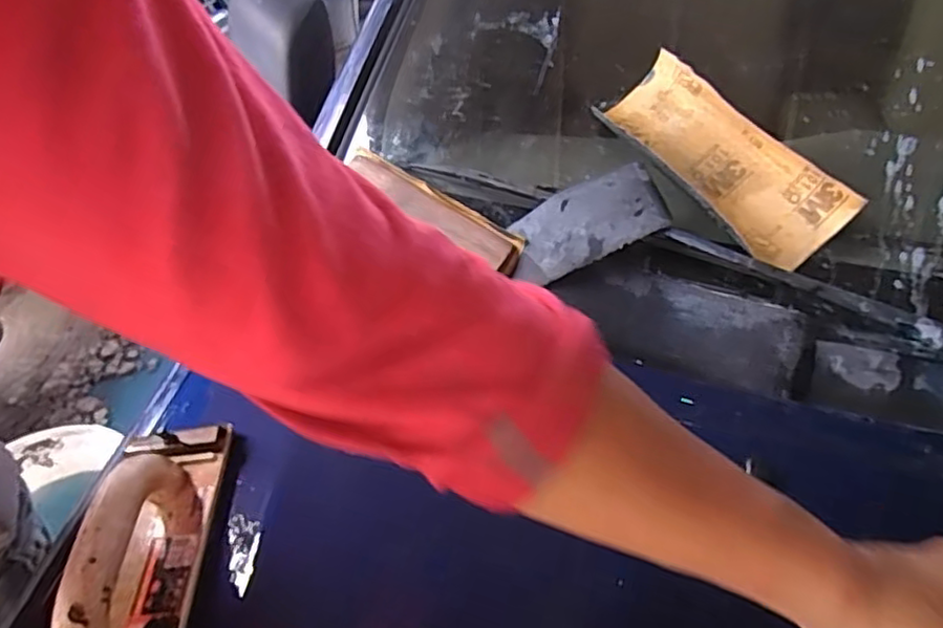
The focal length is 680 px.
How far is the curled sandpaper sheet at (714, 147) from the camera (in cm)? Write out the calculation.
Edges: (629, 91), (829, 241)
Actual span ≈ 23.2 cm
Span in pixels = √((829 − 629)² + (241 − 91)²) = 250 px
Distance = focal length × actual span ÷ span in pixels = 680 × 23.2 ÷ 250 = 63.1 cm
